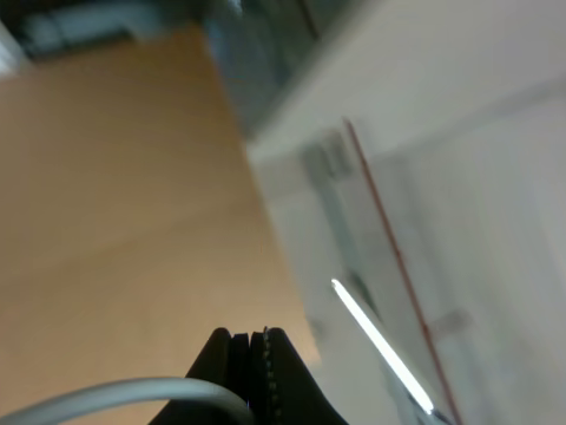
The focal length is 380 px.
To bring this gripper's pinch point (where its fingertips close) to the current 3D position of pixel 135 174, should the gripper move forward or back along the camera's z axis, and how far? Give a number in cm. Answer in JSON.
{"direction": "forward", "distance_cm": 68.4}

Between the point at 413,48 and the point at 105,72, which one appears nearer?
the point at 105,72

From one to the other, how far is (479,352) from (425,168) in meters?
1.19

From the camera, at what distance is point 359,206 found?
3009mm

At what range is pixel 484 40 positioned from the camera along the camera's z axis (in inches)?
61.65

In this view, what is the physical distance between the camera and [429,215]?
260.0cm

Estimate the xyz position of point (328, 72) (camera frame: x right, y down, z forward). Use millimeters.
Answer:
(177, -558, 1551)

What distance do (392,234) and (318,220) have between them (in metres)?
0.71

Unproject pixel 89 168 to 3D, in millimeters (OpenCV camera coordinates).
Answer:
(-399, -91, 755)

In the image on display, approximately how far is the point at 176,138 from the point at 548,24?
137.3 centimetres

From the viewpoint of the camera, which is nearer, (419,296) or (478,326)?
(478,326)

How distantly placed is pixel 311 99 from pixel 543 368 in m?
1.82

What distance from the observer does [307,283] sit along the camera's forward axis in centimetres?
326.1

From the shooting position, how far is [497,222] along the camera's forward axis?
216.8 centimetres

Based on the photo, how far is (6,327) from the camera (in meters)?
0.69

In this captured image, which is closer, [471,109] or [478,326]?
[471,109]

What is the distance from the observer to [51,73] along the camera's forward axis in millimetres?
747

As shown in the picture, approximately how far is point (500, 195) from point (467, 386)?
129.3 cm

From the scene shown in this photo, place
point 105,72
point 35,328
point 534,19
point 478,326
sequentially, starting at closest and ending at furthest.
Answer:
point 35,328 < point 105,72 < point 534,19 < point 478,326

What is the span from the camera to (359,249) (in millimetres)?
3112

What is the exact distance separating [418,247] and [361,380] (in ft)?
4.33

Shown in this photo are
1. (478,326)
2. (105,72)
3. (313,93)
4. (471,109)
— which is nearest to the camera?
(105,72)

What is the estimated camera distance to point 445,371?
270.2 centimetres

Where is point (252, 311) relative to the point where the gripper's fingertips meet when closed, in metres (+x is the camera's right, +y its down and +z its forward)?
(-0.058, 0.180, 0.735)

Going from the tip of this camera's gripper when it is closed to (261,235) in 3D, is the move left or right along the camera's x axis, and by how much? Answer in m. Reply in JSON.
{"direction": "left", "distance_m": 0.040}

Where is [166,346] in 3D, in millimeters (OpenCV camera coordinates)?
(-242, 278, 774)

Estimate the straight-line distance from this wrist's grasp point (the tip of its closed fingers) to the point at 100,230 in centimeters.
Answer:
75.6
